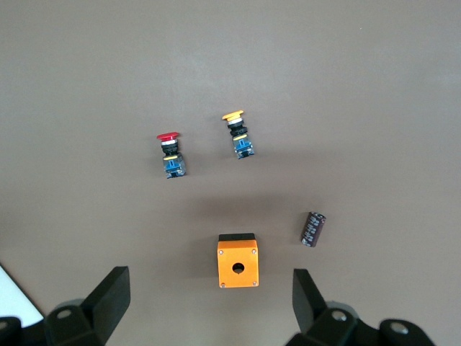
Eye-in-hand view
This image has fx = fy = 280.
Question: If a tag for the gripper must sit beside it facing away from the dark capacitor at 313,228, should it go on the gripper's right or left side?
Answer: left

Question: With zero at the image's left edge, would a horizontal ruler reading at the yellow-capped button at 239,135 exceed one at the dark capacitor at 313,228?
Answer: no

